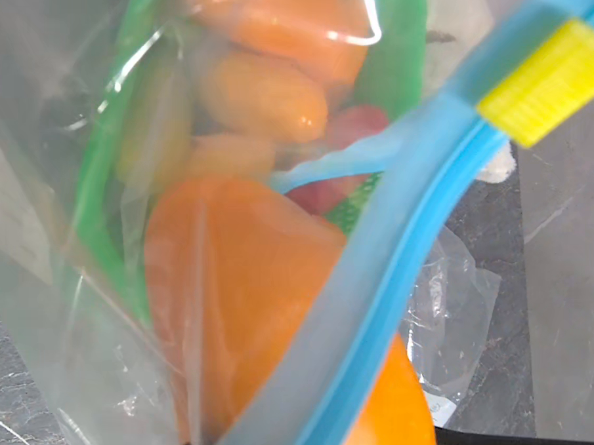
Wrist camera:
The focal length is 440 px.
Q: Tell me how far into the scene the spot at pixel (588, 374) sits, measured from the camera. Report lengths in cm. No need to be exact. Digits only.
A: 76
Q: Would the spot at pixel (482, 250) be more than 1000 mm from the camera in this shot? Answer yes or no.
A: no
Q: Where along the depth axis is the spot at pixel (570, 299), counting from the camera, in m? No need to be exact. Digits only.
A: 0.78
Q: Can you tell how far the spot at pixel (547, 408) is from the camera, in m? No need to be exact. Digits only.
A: 0.78
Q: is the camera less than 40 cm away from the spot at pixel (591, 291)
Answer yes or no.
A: no
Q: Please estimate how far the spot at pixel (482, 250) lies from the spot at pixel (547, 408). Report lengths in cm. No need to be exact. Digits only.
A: 28
